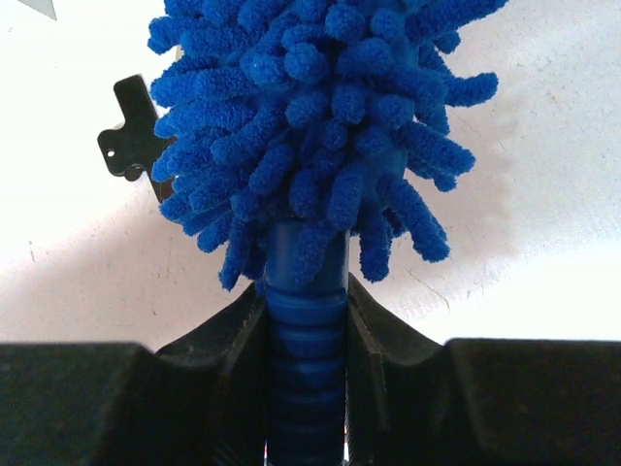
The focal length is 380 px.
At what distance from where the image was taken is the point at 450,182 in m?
0.122

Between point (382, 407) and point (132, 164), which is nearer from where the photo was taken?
point (382, 407)

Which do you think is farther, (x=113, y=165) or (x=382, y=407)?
(x=113, y=165)

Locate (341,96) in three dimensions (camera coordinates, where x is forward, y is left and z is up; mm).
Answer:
(94, -7, 34)

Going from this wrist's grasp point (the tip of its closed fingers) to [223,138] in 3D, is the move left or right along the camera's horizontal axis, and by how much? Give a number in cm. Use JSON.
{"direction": "left", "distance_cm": 2.1}

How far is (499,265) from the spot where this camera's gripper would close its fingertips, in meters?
0.125

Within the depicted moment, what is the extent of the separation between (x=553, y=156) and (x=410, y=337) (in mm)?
174

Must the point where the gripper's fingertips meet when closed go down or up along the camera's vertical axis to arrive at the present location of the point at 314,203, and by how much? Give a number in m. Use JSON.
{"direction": "up", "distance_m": 0.025}

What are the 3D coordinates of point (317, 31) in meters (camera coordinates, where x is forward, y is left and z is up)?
(0.095, -0.002, 0.050)

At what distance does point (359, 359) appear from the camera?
89 millimetres

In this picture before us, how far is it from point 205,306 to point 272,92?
20.3cm

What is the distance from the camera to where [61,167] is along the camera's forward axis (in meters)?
0.306

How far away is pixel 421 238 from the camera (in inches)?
3.80

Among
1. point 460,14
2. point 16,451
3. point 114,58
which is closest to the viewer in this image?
point 16,451

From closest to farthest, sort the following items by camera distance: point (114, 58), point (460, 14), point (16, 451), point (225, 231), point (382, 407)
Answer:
point (16, 451), point (382, 407), point (460, 14), point (225, 231), point (114, 58)

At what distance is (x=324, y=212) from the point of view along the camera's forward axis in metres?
0.102

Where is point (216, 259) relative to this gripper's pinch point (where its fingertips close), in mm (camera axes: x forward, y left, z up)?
(117, 64, -1)

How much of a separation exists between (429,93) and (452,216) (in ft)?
0.456

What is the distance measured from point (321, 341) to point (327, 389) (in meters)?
0.014

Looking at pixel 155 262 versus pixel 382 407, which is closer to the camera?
pixel 382 407

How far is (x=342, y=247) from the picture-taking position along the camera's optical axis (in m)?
0.110

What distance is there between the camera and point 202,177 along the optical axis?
0.356ft

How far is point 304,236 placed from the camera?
102 mm

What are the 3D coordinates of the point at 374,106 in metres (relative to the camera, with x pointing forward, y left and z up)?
(0.095, -0.016, 0.032)

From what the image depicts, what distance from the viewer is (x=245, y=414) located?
0.241 feet

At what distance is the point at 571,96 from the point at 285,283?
19.3cm

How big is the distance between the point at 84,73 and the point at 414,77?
0.299 m
